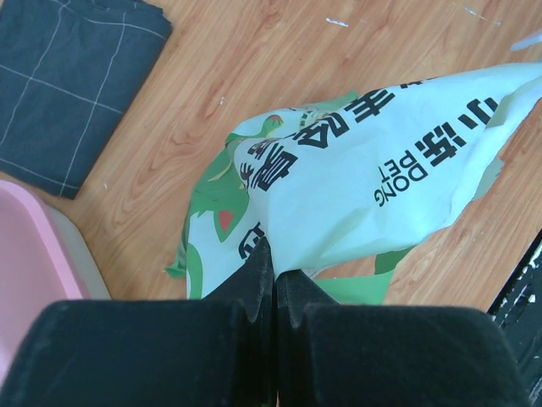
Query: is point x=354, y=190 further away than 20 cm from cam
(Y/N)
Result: N
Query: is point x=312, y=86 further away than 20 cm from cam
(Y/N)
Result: Y
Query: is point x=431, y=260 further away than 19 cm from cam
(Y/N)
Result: Y
